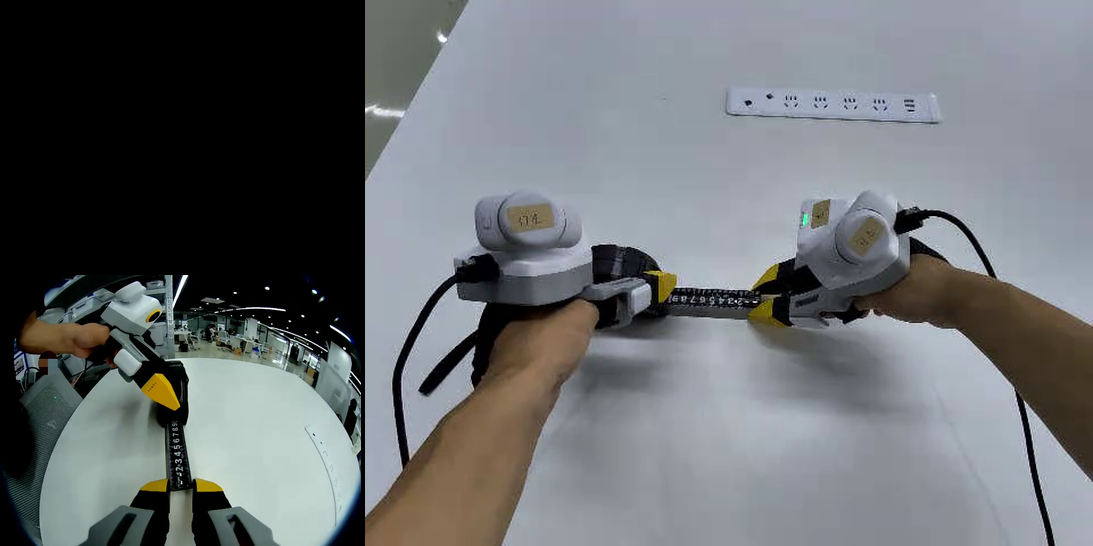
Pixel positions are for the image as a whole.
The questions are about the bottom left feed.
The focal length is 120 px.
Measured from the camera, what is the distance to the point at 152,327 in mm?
920

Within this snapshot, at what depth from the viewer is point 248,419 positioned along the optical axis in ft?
0.639

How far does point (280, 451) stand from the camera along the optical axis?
0.135 metres

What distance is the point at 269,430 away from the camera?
17.0cm

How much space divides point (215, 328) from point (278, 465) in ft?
20.336

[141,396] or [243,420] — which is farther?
[141,396]

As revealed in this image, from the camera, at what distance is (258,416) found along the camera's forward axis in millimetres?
199

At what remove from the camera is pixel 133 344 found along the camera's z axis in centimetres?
14.4

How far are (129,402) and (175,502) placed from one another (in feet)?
0.699

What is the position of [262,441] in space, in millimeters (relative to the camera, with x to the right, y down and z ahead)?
(131, 46, 155)

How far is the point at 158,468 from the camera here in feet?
0.434

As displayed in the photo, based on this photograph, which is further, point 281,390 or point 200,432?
point 281,390

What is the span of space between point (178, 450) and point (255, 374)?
1.389ft

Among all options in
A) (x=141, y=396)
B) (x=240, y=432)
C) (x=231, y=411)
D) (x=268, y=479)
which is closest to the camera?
(x=268, y=479)

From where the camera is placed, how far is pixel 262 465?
0.407 ft

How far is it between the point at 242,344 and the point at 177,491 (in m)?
5.028

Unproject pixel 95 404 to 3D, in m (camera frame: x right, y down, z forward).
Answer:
(-0.217, -0.020, 0.253)
